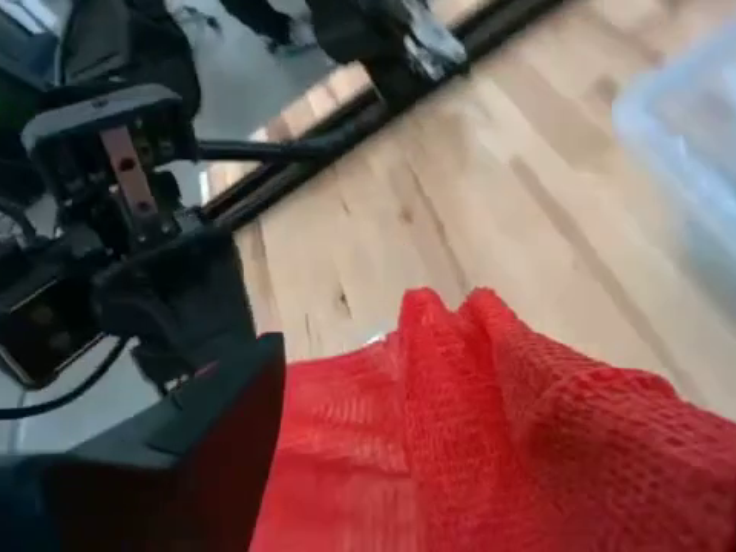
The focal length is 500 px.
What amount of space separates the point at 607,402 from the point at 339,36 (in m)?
0.56

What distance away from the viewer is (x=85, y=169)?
0.588 feet

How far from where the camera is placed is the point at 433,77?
61.5 cm

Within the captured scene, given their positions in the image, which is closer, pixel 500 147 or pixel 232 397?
pixel 232 397

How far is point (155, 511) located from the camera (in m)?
0.05

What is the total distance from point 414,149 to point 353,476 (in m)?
0.38

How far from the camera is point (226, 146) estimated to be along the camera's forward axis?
24.06 inches

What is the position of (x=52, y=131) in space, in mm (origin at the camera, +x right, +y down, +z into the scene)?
(-108, -50, 163)

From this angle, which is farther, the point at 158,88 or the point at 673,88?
the point at 673,88

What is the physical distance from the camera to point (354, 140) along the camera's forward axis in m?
0.65

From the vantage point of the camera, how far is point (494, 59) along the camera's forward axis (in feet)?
1.95

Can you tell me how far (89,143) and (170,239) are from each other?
48mm

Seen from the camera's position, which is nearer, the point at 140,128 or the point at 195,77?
the point at 140,128

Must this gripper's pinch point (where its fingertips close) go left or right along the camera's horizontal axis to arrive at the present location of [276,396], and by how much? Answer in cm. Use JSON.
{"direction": "left", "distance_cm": 2.4}

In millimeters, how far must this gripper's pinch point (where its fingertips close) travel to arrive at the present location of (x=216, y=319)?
116

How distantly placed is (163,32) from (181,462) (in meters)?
0.31

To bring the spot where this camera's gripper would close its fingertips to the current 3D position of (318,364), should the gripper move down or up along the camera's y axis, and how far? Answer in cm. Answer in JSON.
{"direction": "down", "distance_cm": 7.3}

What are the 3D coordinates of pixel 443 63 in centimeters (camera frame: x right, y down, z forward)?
(9.3, -26.2, 60.8)

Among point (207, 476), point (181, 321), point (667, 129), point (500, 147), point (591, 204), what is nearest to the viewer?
point (207, 476)

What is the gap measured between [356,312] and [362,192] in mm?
163

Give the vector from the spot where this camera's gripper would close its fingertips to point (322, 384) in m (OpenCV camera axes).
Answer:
(-0.052, 0.089, 0.377)

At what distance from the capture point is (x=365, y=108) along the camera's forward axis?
2.161ft

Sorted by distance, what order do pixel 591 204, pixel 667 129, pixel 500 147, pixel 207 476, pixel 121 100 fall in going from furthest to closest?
pixel 500 147 > pixel 591 204 > pixel 667 129 > pixel 121 100 > pixel 207 476

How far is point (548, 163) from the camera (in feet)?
1.62

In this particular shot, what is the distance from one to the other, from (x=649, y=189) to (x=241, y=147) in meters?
0.45

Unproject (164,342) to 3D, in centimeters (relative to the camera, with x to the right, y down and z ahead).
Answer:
(-8.9, 2.9, 21.2)

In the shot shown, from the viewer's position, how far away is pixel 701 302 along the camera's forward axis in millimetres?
373
